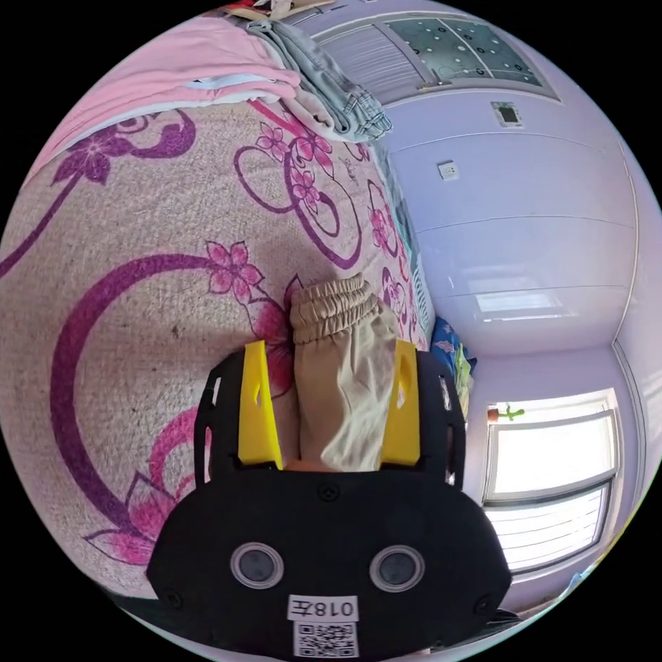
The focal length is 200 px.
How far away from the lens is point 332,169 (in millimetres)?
300

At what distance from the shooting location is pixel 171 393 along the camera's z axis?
0.329 feet

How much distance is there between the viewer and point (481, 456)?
1.032 m

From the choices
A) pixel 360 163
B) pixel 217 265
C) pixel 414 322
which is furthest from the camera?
pixel 414 322

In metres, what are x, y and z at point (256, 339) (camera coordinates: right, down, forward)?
(-0.065, 0.007, 0.164)

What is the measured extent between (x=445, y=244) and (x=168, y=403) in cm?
152.6

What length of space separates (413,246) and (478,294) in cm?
75.2

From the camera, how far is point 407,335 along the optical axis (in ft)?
2.173

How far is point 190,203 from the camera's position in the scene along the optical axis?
0.357ft

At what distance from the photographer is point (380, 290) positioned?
464 millimetres

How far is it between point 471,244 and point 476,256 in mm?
98

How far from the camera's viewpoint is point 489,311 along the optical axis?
1305mm

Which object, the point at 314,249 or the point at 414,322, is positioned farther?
the point at 414,322

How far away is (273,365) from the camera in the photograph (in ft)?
0.578

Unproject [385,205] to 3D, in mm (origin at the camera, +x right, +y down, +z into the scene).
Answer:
(190, -446, 606)

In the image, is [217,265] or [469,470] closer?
[217,265]

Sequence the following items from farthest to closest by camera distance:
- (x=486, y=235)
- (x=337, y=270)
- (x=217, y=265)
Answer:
(x=486, y=235), (x=337, y=270), (x=217, y=265)

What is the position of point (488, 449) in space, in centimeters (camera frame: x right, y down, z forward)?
(123.0, 90.9, 106.0)

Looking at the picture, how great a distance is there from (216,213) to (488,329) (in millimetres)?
1952

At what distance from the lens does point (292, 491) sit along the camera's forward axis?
0.044m

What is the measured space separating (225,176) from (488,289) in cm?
169.1

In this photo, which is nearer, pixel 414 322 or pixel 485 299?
pixel 414 322
